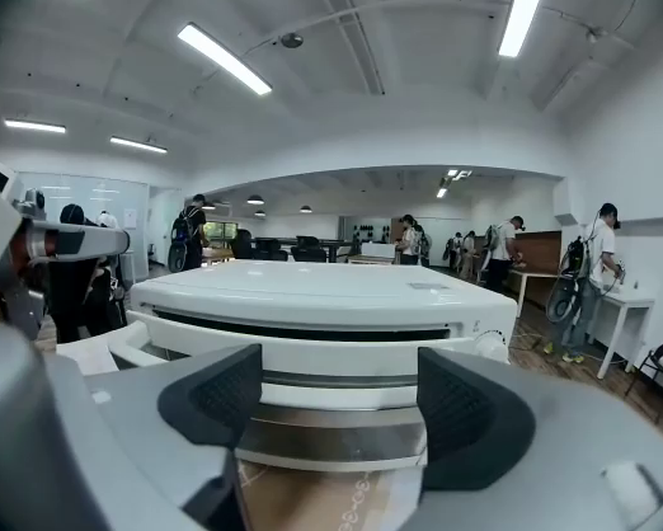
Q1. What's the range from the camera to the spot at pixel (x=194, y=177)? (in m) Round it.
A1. about 4.3 m

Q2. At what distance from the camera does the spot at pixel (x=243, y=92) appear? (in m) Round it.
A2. about 2.4 m

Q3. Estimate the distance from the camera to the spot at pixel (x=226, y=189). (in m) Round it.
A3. about 3.9 m

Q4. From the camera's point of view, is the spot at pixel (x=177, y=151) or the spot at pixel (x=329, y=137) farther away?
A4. the spot at pixel (x=177, y=151)

